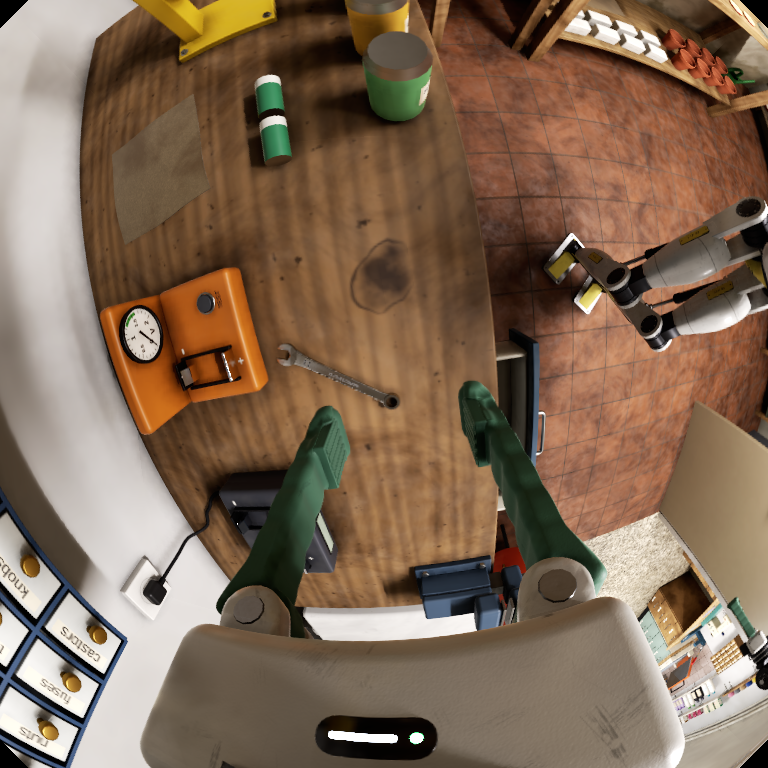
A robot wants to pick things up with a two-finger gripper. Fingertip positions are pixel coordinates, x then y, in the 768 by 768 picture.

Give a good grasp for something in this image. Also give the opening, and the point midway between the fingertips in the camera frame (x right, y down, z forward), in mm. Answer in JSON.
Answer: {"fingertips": [[259, 149], [299, 137]], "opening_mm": 53, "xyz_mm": [-127, -291, 289]}

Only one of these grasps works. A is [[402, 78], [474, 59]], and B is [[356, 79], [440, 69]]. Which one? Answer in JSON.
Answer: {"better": "B", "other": "finger_hits_object"}

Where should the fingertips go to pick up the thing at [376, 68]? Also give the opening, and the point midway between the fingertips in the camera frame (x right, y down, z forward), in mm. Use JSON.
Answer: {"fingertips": [[353, 71], [441, 72]], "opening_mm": 86, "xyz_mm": [13, -303, 196]}

